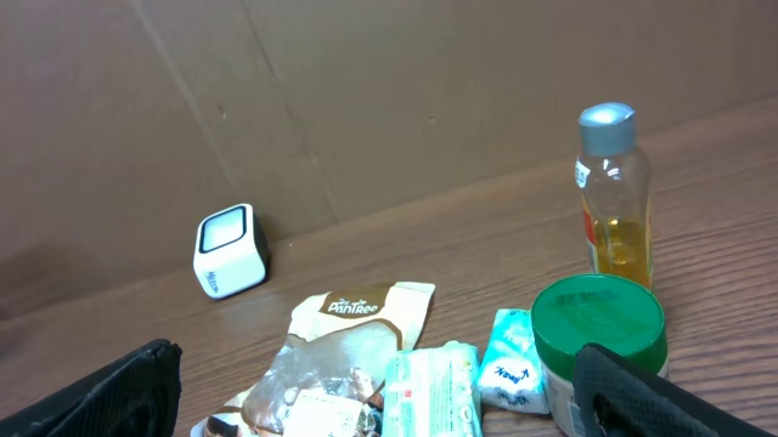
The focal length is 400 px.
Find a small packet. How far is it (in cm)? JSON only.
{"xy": [512, 375], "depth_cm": 26.1}
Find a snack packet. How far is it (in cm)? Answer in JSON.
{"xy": [355, 325], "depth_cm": 37.3}
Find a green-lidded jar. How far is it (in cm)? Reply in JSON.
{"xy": [596, 308], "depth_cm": 21.4}
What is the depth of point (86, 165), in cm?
65.2
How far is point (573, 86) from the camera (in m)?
0.55
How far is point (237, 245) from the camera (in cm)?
54.1
